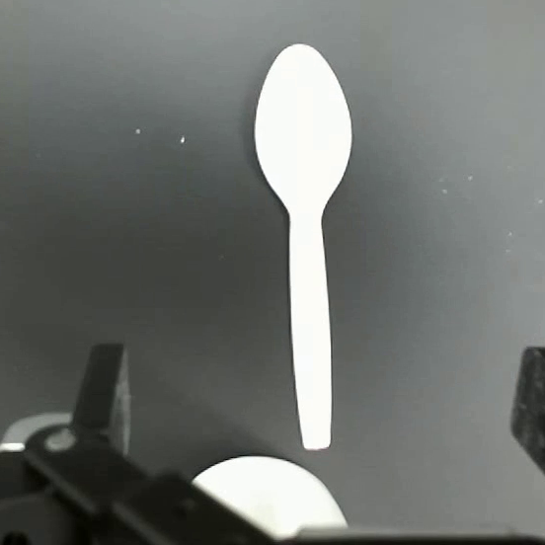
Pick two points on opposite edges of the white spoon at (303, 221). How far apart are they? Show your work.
Physical size: about 14.5 cm
Edge pixels: (303, 44), (303, 444)
Size in the image = 444 - 44 = 400 px
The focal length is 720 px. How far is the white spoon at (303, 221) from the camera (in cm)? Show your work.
Depth = focal length * physical size / size in the image = 720 * 14.5 / 400 = 26.1 cm
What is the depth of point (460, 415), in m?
0.273
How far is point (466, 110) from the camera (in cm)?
24.3
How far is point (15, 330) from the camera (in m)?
0.265
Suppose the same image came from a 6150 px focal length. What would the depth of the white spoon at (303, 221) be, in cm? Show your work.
Depth = focal length * physical size / size in the image = 6150 * 14.5 / 400 = 222.9 cm
